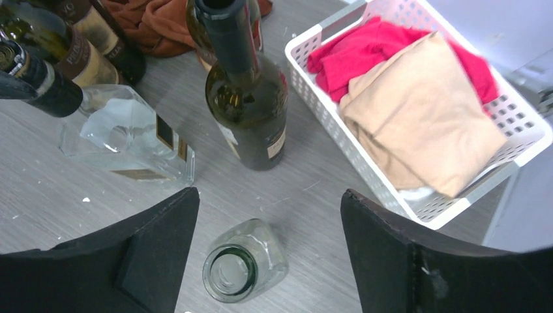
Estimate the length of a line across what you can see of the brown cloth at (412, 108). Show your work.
Real span ≈ 18.2 cm
Edges: (384, 62), (461, 189)
Span in pixels = √((461 - 384)² + (189 - 62)²) = 149 px
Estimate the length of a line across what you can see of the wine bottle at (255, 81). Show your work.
Real span ≈ 6.7 cm
Edges: (206, 87), (284, 78)
Span in pixels = √((284 - 206)² + (87 - 78)²) = 79 px
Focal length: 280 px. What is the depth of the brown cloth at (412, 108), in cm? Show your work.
Distance from the camera = focal length × real span / span in pixels = 280 × 18.2 / 149 = 34.2 cm
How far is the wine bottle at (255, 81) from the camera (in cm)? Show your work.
Distance from the camera = focal length × real span / span in pixels = 280 × 6.7 / 79 = 23.7 cm
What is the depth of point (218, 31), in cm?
15.7
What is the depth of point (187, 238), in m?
0.133
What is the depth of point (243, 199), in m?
0.413
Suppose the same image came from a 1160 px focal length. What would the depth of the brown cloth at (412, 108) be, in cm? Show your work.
Distance from the camera = focal length × real span / span in pixels = 1160 × 18.2 / 149 = 141.7 cm
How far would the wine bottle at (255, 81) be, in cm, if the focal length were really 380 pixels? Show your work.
Distance from the camera = focal length × real span / span in pixels = 380 × 6.7 / 79 = 32.2 cm
